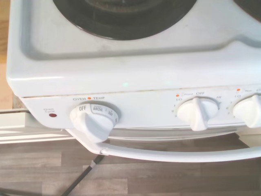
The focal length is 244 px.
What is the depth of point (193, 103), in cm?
29.2
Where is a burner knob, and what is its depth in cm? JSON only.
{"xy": [197, 113], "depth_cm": 29.0}
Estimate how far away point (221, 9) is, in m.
0.28
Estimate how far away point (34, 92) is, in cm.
27.6
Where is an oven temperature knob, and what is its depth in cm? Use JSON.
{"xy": [94, 118], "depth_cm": 29.1}
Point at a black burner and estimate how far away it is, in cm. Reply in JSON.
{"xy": [122, 16], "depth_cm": 27.3}
